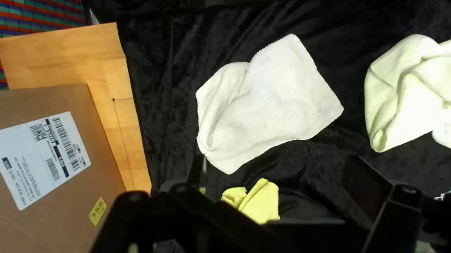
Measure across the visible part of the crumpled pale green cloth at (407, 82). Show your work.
Physical size ≈ 18.3 cm
Edges: (407, 37), (407, 142)
Apparent size = 142 - 37 = 105 px
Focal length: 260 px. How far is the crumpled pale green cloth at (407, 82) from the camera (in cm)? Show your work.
Depth = focal length · physical size / apparent size = 260 · 18.3 / 105 = 45.3 cm
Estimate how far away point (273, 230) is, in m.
0.087
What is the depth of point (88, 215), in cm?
43.3
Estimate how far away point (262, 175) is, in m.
0.524
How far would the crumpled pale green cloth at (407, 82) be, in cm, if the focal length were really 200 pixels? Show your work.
Depth = focal length · physical size / apparent size = 200 · 18.3 / 105 = 34.9 cm
